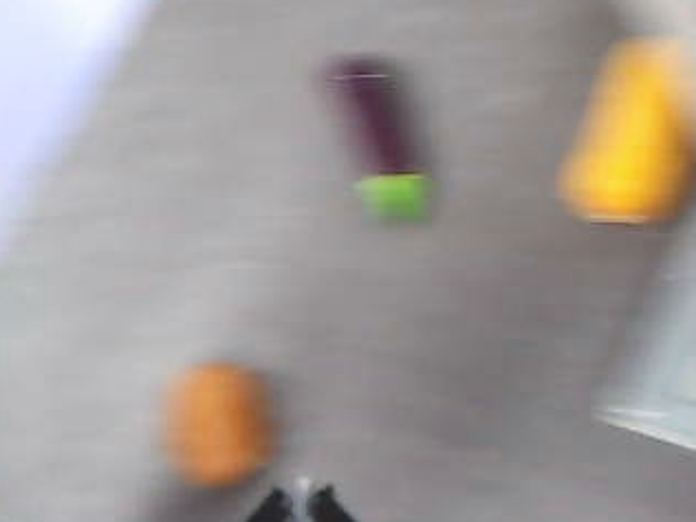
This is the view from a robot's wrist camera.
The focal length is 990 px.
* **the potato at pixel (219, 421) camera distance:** 24.3 in.
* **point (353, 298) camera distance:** 26.8 in.
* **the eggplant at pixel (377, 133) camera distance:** 29.0 in.
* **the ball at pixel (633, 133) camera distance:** 22.9 in.
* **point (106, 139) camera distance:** 38.8 in.
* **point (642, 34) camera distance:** 26.4 in.
